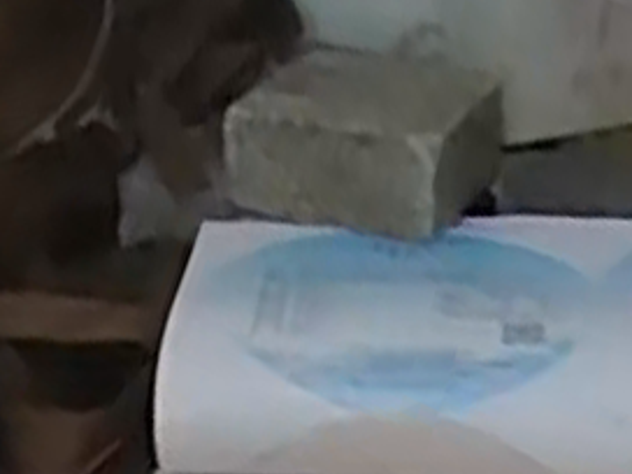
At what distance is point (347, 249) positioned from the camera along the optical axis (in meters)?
0.710

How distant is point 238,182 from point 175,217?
0.153ft

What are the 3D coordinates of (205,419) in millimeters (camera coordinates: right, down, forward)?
(-40, 67, 617)

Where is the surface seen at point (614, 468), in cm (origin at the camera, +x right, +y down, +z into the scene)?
(11.1, 8.6, 61.9)

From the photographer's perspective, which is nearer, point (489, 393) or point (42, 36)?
point (489, 393)

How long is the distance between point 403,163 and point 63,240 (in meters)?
0.185

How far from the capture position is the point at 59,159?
77.2 cm

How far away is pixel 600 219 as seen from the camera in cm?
75.4

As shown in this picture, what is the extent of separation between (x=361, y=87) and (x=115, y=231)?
0.141 metres

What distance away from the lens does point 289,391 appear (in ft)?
2.006

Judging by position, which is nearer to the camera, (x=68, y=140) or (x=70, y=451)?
(x=70, y=451)

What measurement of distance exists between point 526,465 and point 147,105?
288 millimetres

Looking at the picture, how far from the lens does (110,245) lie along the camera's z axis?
80.4 centimetres

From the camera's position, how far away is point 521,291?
66.2cm

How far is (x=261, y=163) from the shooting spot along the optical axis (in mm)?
737

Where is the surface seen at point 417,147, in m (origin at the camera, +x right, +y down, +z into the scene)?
(0.043, -0.038, 0.704)

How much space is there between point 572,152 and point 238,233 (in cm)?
18.4

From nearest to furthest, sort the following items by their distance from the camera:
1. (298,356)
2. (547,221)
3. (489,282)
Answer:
(298,356), (489,282), (547,221)

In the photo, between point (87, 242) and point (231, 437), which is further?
point (87, 242)

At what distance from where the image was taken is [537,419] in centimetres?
61.5

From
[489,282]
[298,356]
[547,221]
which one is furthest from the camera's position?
[547,221]

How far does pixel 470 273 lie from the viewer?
2.266 ft

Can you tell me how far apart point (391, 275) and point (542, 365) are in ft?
0.314
